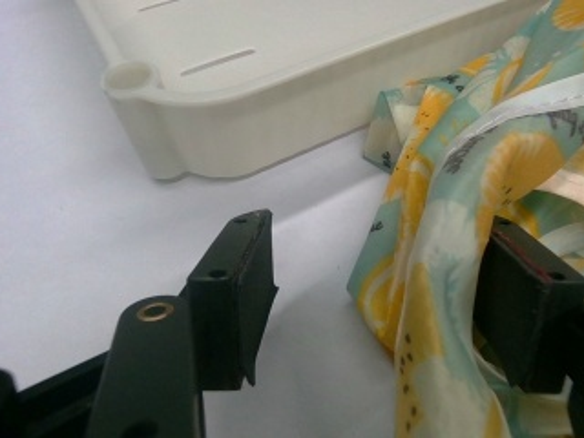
From the viewpoint of this photo, the surface at (528, 287) is 6 cm away.
From the viewpoint of this photo, the surface at (458, 183) is 7 cm away.
From the viewpoint of this photo, the surface at (10, 53) is 19 cm away.
From the viewpoint of this photo, the surface at (53, 360) is 11 cm away.
